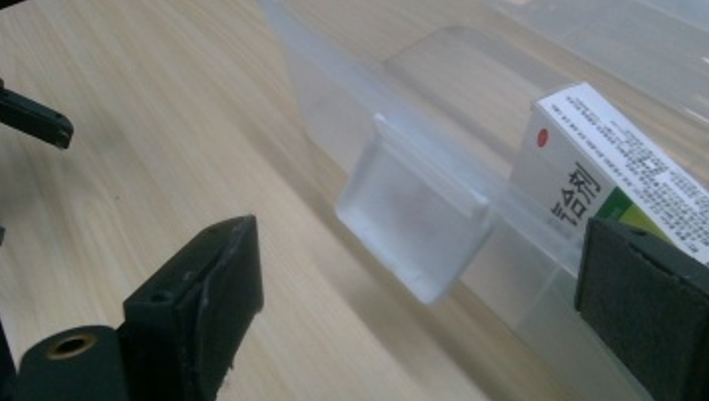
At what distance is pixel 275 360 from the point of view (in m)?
0.228

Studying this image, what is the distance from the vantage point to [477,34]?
36.1 cm

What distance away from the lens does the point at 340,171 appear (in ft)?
0.966

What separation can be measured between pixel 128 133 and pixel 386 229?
241 millimetres

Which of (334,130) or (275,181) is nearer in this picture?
(334,130)

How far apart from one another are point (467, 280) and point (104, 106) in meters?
0.313

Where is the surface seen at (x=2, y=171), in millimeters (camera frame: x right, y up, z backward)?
(-254, 21, -325)

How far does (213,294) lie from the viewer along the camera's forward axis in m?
0.074

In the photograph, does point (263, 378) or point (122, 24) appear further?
point (122, 24)

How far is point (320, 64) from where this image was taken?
0.685 feet

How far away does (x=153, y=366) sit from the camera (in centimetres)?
6.6

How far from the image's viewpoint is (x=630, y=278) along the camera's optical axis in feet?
0.260

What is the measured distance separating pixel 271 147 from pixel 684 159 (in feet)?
0.917

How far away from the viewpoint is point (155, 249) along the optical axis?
10.82 inches

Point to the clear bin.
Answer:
(304,40)

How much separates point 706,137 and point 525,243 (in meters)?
0.218

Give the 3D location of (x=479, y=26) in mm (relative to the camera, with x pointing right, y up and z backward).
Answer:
(107, 149, -366)

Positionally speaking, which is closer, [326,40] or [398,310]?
[326,40]
